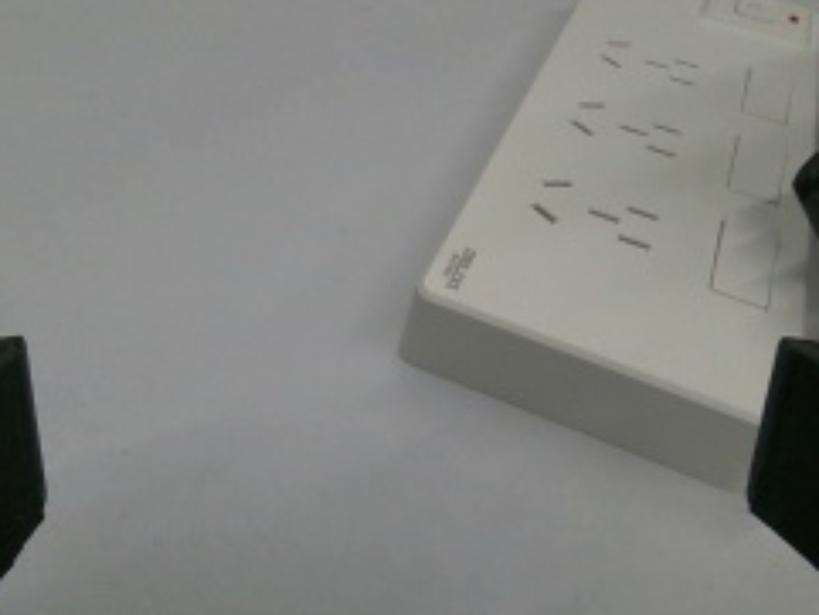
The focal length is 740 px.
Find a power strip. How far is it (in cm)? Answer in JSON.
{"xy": [610, 304], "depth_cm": 17.0}
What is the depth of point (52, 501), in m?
0.154
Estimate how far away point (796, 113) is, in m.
0.230
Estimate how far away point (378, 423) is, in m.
0.173
